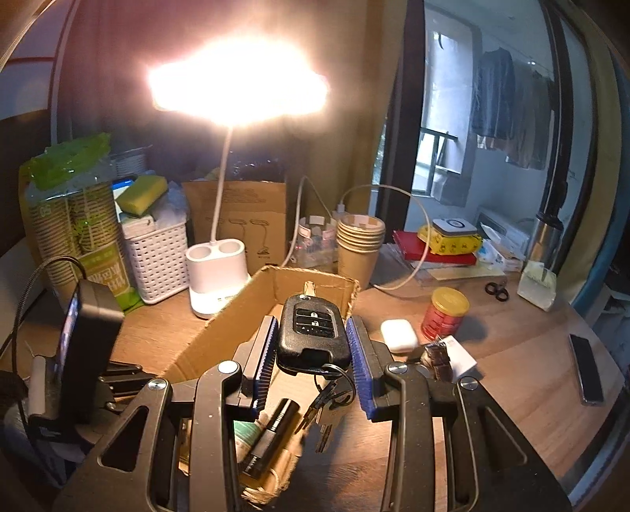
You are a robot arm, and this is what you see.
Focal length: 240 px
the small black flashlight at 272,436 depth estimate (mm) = 162
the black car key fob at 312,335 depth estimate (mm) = 105
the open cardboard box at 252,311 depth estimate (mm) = 293
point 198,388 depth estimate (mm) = 64
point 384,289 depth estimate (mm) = 394
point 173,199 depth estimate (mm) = 343
